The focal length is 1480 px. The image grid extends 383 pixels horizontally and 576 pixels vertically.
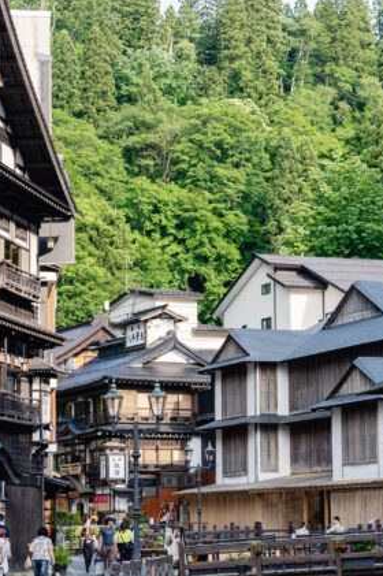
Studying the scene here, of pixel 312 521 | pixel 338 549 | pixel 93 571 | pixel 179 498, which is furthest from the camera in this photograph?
pixel 179 498

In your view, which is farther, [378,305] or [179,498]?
[179,498]

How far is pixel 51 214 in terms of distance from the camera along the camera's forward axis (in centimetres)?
4932

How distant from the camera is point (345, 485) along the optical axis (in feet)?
195

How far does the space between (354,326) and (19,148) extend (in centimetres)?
2401

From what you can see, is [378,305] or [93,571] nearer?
[93,571]

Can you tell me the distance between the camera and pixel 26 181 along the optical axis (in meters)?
45.0

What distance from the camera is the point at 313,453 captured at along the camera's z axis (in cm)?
6681

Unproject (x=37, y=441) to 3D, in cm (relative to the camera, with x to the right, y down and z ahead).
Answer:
(-532, 529, 5097)

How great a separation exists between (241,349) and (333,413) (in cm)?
943

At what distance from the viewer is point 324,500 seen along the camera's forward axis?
62.8 m

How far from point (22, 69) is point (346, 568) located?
17552mm

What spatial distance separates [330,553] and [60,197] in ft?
55.8

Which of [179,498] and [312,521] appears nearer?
[312,521]

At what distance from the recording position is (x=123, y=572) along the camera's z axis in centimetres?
2975

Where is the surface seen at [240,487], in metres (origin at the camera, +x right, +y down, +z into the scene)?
(2.26, 9.28, 68.60)

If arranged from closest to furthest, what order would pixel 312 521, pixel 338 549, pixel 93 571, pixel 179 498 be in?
pixel 338 549
pixel 93 571
pixel 312 521
pixel 179 498

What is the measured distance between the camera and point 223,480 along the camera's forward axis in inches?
2853

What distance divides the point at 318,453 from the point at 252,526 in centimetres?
558

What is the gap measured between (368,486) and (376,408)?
3085 millimetres

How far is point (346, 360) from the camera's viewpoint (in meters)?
65.4

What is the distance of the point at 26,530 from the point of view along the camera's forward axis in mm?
47008

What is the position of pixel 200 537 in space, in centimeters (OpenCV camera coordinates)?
(28, 774, 4586)
